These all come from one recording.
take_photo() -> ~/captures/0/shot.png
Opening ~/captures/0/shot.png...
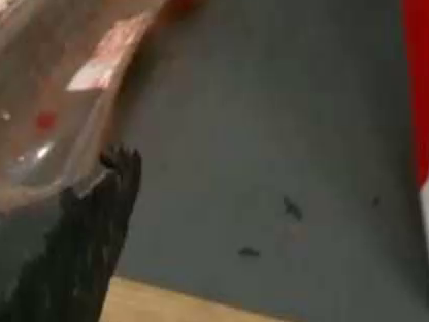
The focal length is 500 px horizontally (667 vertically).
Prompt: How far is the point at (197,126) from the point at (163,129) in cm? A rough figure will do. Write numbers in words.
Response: two centimetres

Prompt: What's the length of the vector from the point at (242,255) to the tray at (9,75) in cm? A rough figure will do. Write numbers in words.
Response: eighteen centimetres

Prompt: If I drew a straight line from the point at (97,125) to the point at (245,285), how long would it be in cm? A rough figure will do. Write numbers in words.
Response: ten centimetres

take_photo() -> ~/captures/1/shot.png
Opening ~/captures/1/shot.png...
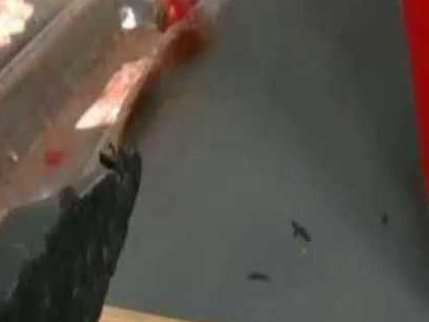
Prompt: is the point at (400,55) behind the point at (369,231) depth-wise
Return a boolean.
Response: true

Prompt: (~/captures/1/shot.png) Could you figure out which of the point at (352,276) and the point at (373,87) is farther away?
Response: the point at (373,87)

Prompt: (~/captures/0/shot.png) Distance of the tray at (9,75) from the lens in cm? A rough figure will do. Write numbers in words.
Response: thirty-three centimetres

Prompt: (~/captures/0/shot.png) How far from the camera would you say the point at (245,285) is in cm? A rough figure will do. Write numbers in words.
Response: twenty-two centimetres

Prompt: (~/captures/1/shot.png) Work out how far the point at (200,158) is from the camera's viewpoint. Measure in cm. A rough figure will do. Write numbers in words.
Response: twenty-nine centimetres

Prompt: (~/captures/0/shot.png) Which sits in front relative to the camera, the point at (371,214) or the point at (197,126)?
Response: the point at (371,214)

